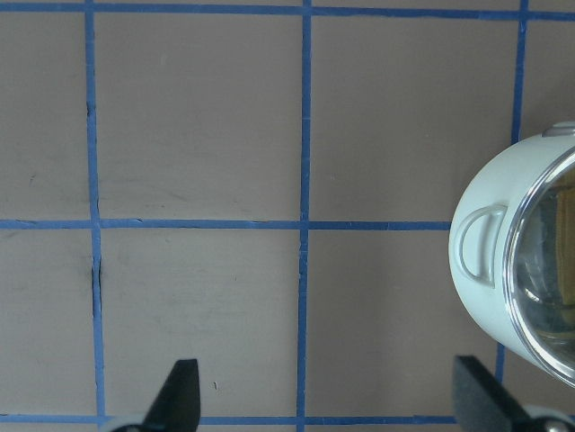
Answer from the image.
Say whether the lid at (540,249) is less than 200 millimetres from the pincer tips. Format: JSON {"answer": false}
